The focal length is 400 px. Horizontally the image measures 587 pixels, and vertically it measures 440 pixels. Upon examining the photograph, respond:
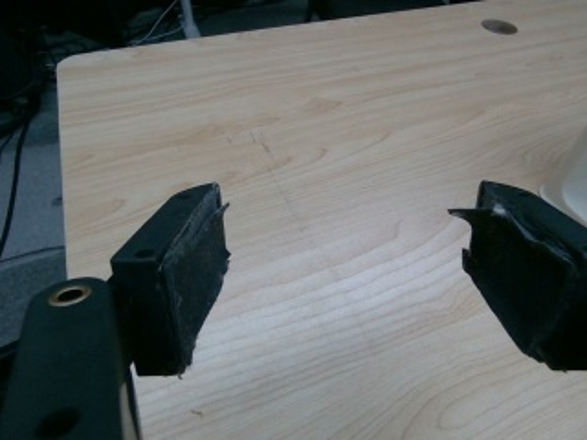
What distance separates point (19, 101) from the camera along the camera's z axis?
1.461m

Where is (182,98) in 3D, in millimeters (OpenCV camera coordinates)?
(-109, -121, 402)

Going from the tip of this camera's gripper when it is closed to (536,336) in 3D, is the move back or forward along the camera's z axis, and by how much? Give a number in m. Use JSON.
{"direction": "back", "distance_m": 0.030}

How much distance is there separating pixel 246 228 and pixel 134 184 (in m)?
0.100

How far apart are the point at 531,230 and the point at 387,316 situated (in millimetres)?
175

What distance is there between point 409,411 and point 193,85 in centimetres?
36.0

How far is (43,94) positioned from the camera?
5.225 feet

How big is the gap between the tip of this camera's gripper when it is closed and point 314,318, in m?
0.151

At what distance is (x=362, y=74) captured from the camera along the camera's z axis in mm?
444

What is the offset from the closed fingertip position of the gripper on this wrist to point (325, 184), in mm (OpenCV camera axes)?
(14, -24, 215)

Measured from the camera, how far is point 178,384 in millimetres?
218

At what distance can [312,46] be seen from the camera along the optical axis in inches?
18.98

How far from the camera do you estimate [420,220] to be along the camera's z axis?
297 mm

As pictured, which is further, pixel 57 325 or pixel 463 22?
pixel 463 22

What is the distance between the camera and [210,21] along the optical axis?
2.082 m

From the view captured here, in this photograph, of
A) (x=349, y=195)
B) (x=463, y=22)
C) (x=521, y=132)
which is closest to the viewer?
(x=349, y=195)

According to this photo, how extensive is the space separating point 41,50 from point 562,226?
2.048 meters

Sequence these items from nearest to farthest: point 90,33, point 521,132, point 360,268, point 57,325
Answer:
point 57,325, point 360,268, point 521,132, point 90,33

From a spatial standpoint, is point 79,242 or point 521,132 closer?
point 79,242

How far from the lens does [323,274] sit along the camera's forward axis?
0.265 meters

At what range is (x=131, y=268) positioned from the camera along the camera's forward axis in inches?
2.88

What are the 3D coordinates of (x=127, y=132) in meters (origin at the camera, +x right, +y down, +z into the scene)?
(-0.146, -0.077, 0.363)

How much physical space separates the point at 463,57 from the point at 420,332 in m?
0.387

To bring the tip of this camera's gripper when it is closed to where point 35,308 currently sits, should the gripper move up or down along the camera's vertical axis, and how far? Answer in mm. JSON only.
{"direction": "down", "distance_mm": 19}

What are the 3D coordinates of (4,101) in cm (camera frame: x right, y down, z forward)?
(-98.0, -40.3, 142.3)

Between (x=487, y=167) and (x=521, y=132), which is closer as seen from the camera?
(x=487, y=167)

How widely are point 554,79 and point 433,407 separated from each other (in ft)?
1.417
